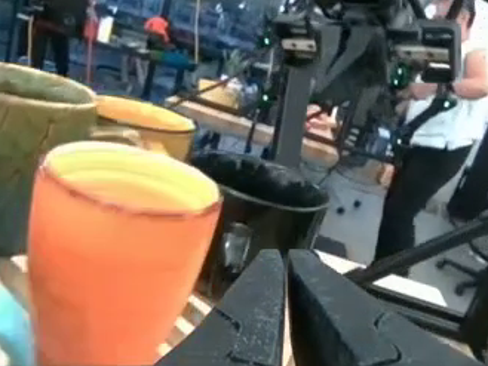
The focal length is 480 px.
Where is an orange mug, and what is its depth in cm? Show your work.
Location: (125, 265)
Edge pixels: (27, 254), (206, 254)
Size in the image = 206 - 27 = 179 px
True size ≈ 8.4 cm
Depth = focal length * true size / size in the image = 480 * 8.4 / 179 = 22.5 cm
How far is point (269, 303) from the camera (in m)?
0.077
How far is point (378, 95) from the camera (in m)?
0.458
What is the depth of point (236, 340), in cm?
6.5
